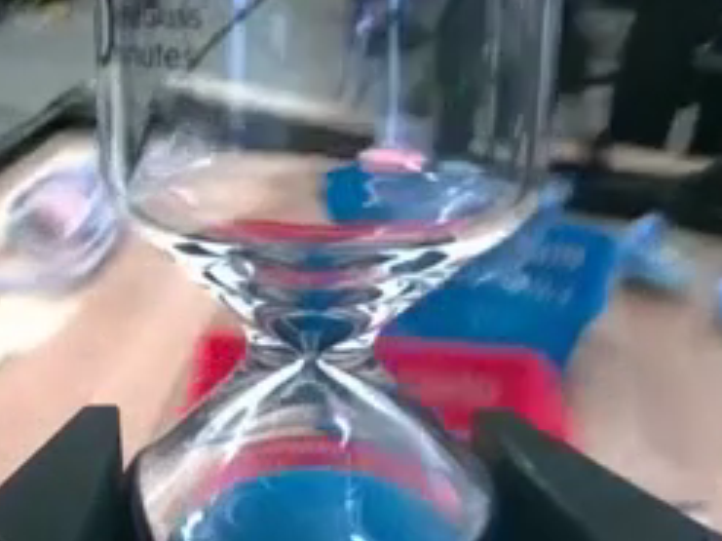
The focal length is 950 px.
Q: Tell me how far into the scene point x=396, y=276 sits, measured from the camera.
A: 8.3 centimetres
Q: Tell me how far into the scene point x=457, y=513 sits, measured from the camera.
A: 8.5 centimetres
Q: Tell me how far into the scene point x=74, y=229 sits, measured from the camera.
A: 58.9 centimetres
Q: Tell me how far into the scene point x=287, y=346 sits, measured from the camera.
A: 8.8 centimetres
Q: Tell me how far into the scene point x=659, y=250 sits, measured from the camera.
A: 64.9 centimetres
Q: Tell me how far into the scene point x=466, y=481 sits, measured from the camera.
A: 8.9 centimetres
